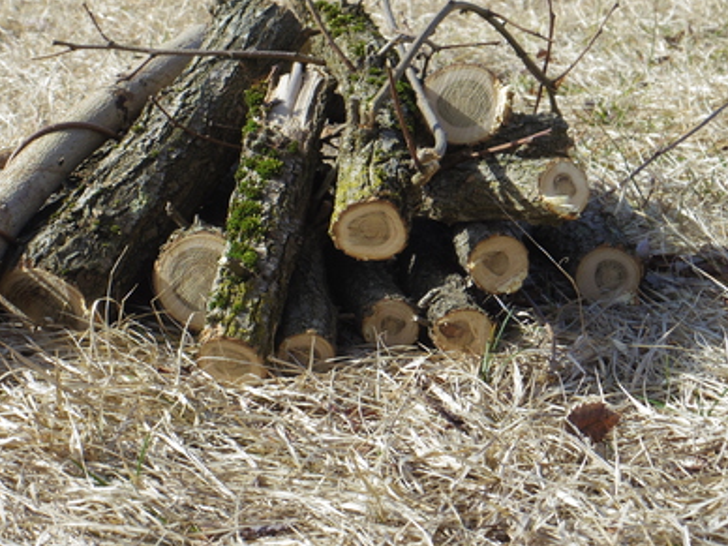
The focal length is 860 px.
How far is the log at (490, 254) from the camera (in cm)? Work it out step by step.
Edges: (456, 257), (528, 257)
True size ≈ 25.2 cm
Apparent size = 528 - 456 = 72 px
Distance = focal length · true size / apparent size = 860 · 25.2 / 72 = 301.0 cm
